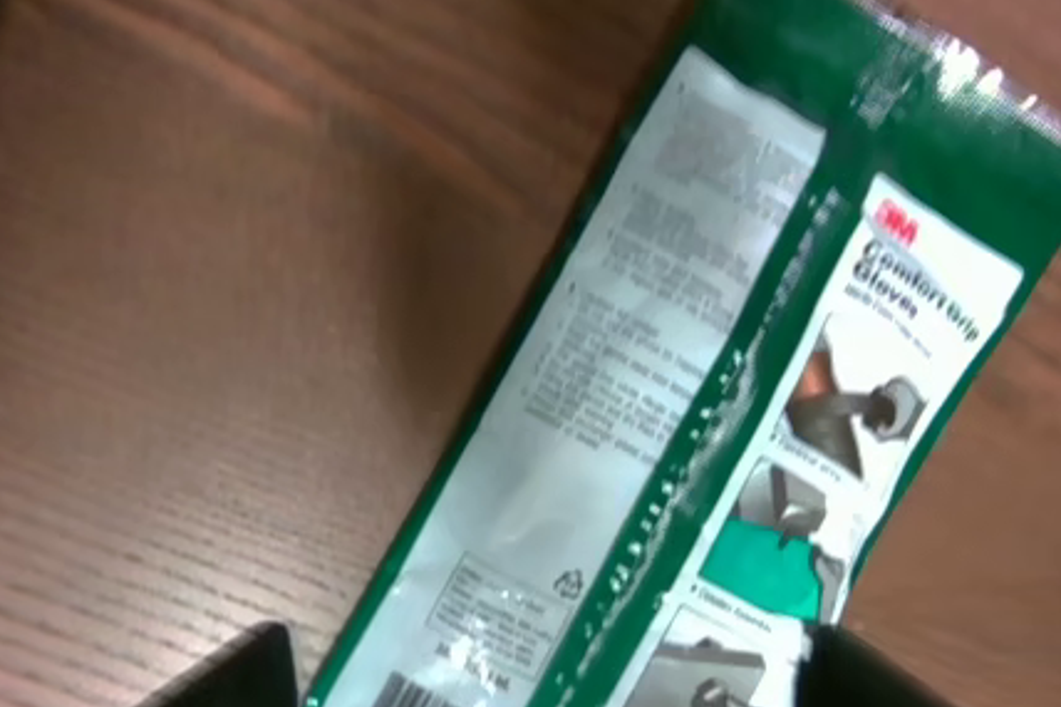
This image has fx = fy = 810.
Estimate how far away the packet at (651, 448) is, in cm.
24.3
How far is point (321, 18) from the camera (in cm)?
22.4
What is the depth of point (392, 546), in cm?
22.3
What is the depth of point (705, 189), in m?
0.231
